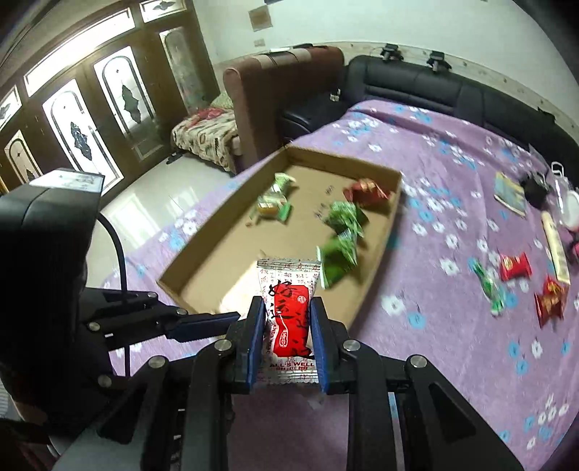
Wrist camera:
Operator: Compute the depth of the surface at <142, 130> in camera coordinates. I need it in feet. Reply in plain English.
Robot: 7 ft.
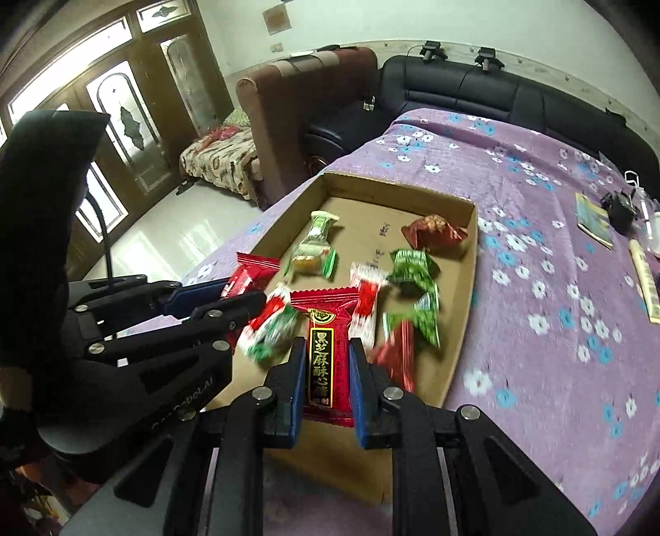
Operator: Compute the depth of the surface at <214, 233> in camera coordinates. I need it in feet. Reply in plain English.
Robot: 5 ft.
